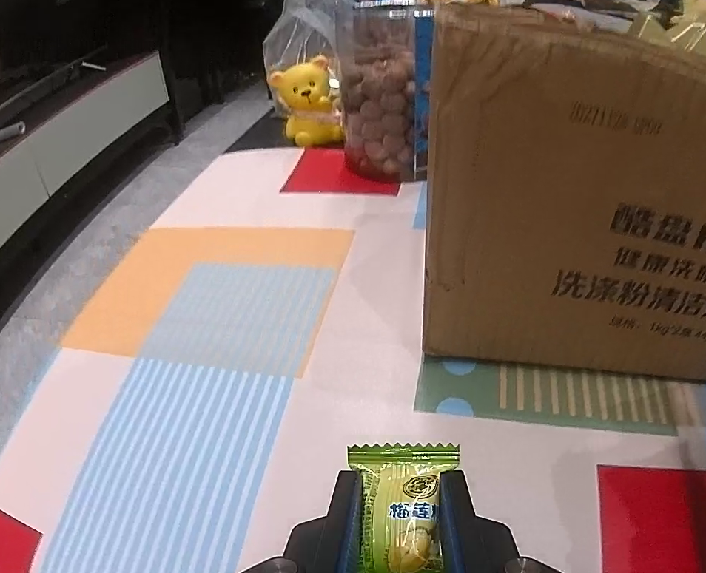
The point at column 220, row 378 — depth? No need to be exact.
approx. 0.22 m
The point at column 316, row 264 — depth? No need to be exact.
approx. 0.28 m
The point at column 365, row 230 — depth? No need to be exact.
approx. 0.31 m
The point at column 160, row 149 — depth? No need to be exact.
approx. 1.60 m
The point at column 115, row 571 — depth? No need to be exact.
approx. 0.15 m
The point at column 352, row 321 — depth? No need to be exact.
approx. 0.24 m
